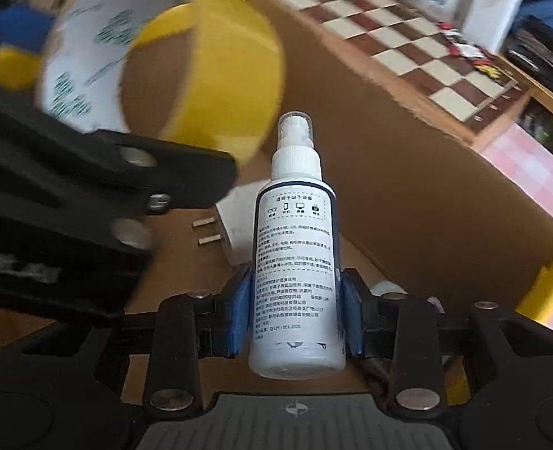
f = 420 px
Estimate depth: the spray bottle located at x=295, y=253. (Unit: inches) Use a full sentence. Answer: Looking through the camera, the spray bottle located at x=295, y=253 is about 4.8 inches away.
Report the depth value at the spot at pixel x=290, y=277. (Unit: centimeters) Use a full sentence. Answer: The distance between the lens and the spot at pixel x=290, y=277 is 11.8 centimeters.
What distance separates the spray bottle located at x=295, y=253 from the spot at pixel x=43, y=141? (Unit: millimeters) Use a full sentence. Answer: The distance separating the spray bottle located at x=295, y=253 and the spot at pixel x=43, y=141 is roughly 76 millimeters.
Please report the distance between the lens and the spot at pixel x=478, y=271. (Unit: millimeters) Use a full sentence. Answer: The camera is separated from the spot at pixel x=478, y=271 by 180 millimeters.
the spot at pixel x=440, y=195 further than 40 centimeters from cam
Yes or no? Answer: No
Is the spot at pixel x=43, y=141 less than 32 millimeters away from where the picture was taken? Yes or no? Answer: No
